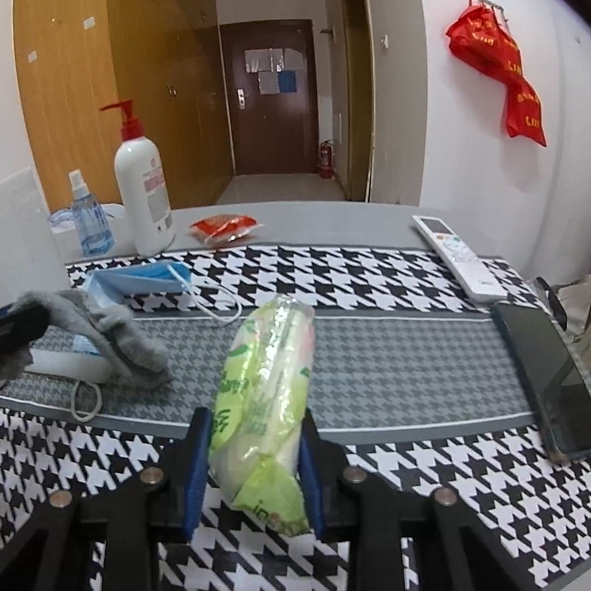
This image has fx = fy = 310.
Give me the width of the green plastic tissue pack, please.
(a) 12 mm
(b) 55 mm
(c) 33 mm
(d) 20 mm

c

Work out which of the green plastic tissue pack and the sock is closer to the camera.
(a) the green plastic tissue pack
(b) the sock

a

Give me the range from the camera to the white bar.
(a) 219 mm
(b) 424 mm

a

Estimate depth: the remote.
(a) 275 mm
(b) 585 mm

a

